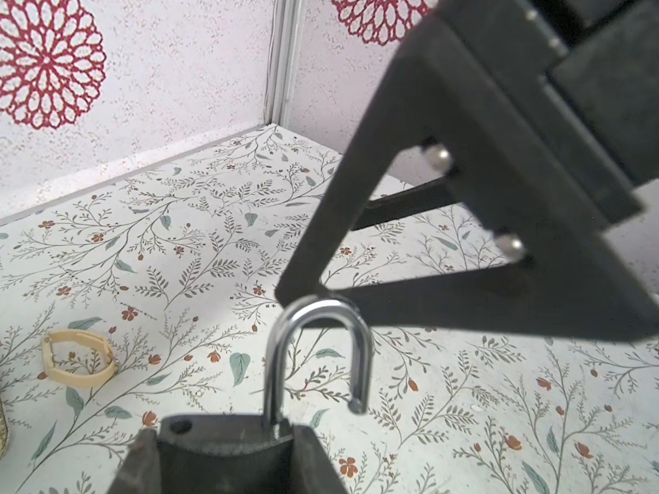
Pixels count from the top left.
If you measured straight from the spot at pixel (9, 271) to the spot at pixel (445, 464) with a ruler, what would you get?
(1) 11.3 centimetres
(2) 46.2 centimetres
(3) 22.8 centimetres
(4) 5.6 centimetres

2

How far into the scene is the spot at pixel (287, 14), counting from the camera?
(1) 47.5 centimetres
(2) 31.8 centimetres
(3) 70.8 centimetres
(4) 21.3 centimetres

3

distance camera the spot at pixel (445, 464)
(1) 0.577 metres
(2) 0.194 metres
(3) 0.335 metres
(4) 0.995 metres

3

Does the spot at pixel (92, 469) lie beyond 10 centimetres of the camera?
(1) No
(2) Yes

2

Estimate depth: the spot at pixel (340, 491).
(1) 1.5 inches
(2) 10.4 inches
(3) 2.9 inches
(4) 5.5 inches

3

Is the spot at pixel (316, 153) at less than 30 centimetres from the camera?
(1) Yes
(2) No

2

